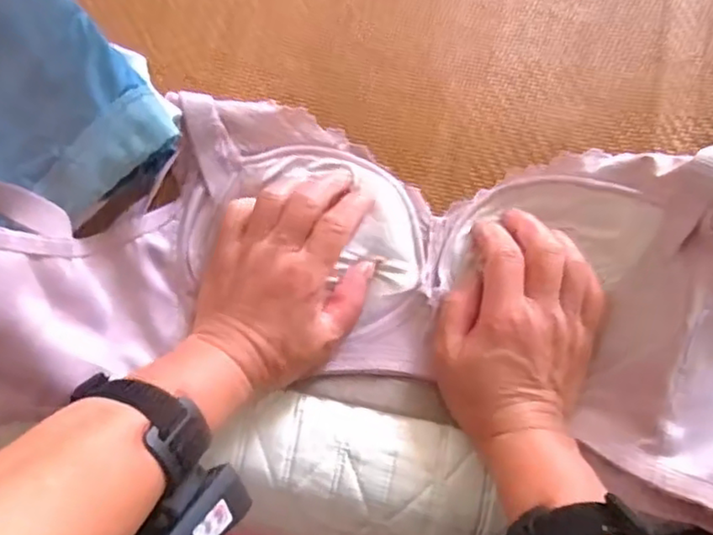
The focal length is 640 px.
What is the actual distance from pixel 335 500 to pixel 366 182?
0.630ft

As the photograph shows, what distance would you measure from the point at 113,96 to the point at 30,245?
92mm

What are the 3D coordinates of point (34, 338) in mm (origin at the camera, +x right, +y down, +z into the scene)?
(-167, 37, 323)

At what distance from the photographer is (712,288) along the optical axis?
13.80 inches

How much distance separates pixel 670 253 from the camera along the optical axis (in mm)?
366

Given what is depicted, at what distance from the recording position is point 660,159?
37.0cm

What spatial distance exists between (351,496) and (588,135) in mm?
263

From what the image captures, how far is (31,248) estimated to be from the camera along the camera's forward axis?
0.325 meters

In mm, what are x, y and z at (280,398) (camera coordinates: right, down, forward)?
(-47, 81, 390)

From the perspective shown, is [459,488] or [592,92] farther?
[592,92]

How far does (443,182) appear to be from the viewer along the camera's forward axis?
40.5 centimetres

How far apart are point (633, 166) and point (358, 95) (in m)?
0.168

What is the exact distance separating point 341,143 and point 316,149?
0.055ft

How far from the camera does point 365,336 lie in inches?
15.37

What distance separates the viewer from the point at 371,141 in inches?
16.05

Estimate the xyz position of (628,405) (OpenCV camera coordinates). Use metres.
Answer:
(0.153, 0.078, 0.369)

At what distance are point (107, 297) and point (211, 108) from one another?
0.127m

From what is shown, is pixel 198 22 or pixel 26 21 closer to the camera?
pixel 26 21

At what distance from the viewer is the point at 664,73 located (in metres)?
0.417

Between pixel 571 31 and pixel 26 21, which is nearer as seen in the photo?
pixel 26 21

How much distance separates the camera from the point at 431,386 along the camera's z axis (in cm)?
37.8
